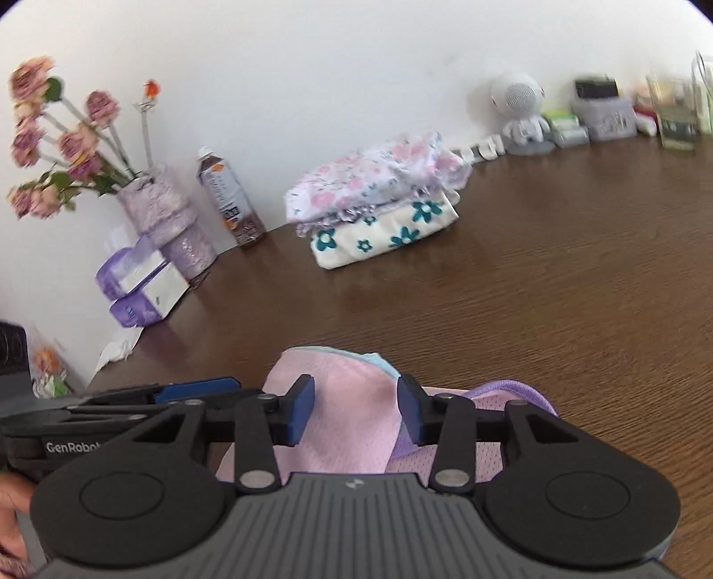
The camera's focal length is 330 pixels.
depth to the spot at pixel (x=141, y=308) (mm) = 493
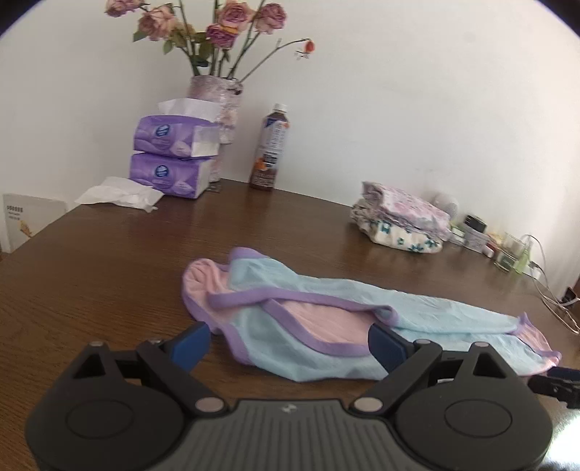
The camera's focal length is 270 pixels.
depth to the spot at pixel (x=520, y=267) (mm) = 672
